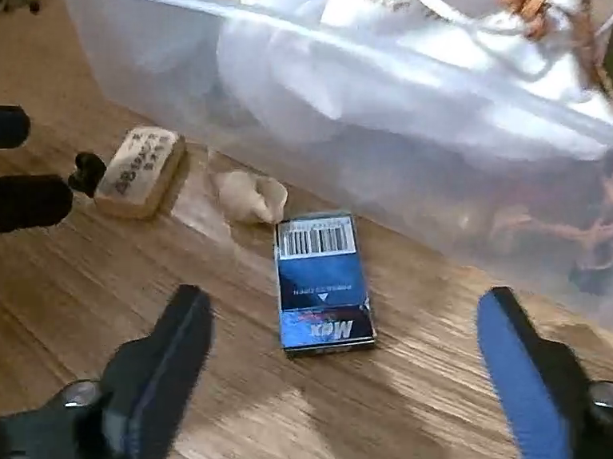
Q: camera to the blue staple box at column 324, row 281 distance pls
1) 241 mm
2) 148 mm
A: 2) 148 mm
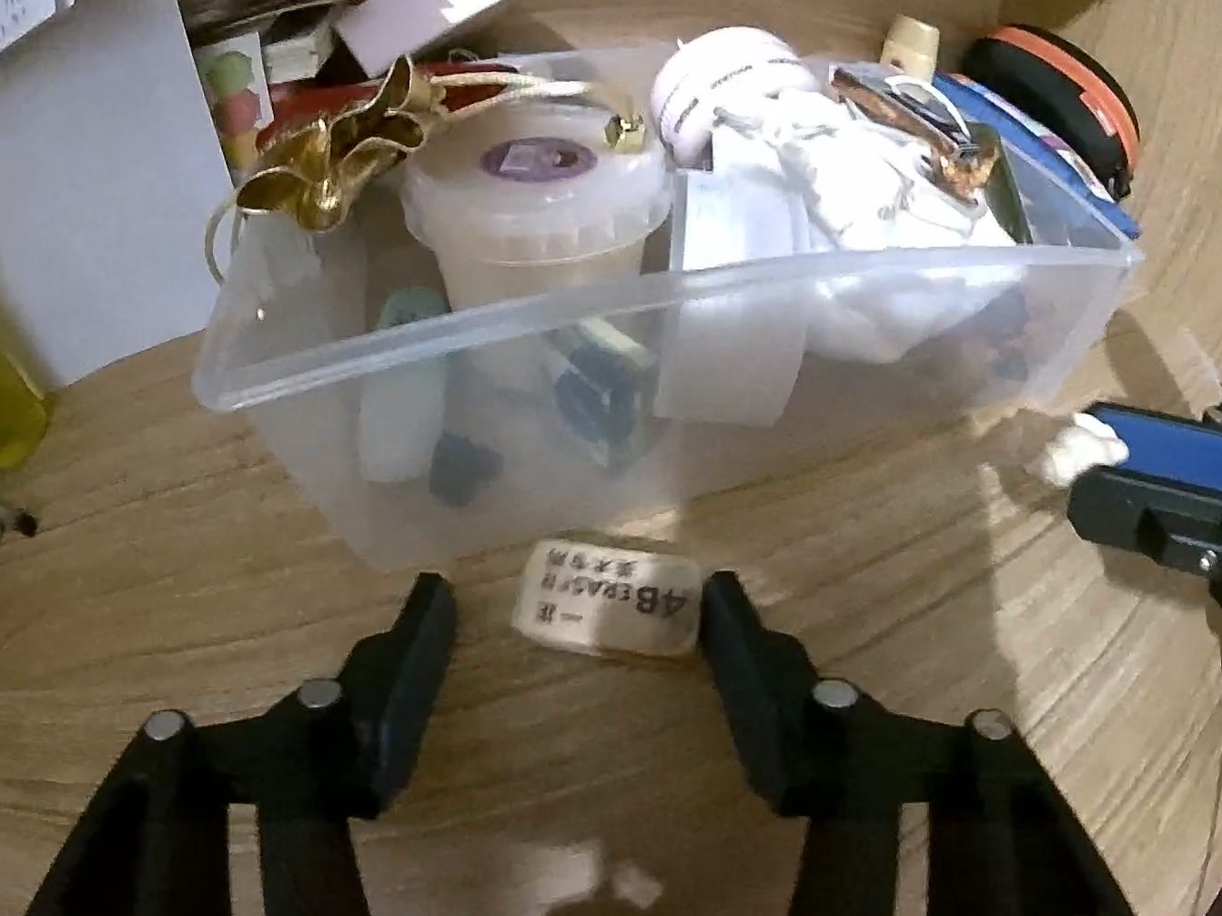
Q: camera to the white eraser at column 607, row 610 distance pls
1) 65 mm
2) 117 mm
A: 2) 117 mm
